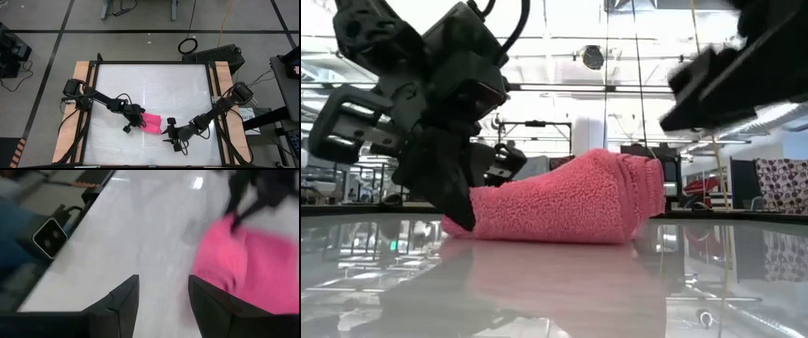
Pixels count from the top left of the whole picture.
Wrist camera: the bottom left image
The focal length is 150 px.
Along the tool axis, the towel at pixel (247, 258) sits beyond the tool tip by 3.6 inches.
Compared with the jaws, the towel at pixel (247, 258) is off to the right.
